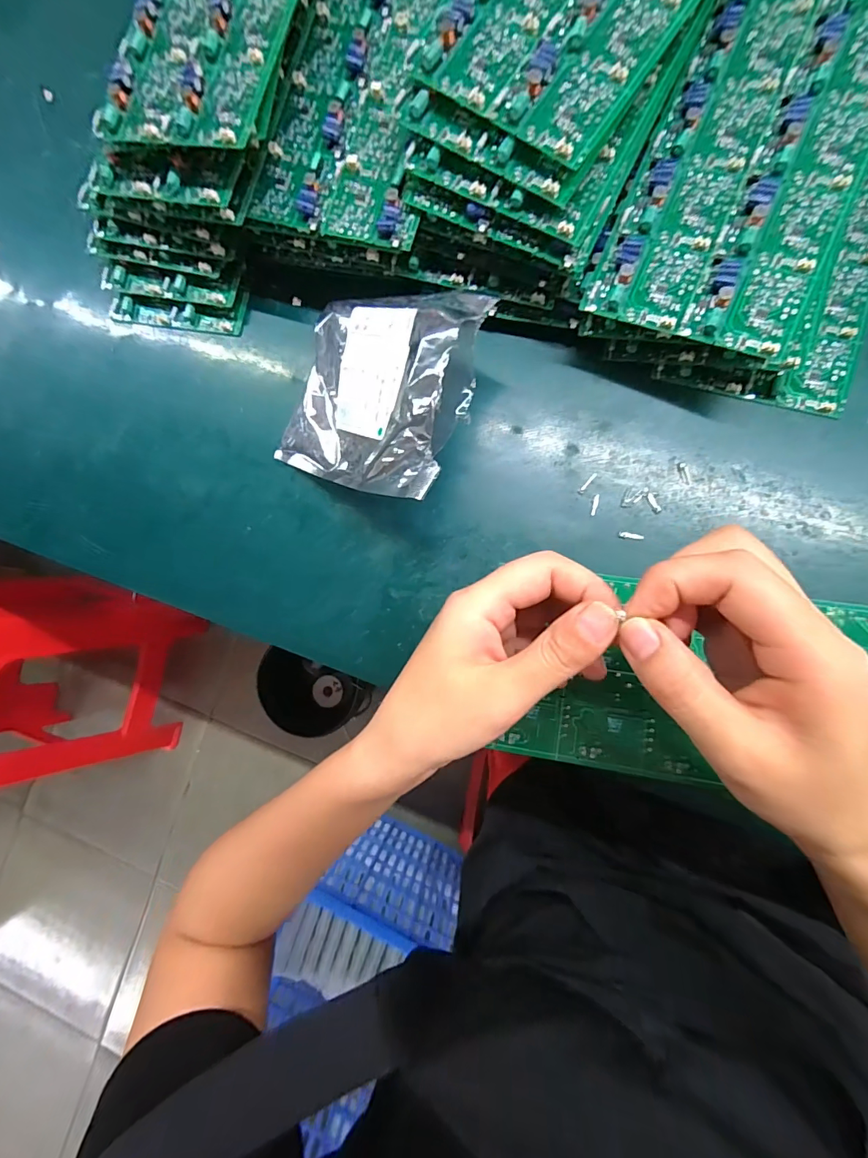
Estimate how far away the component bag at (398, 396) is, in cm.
25.8
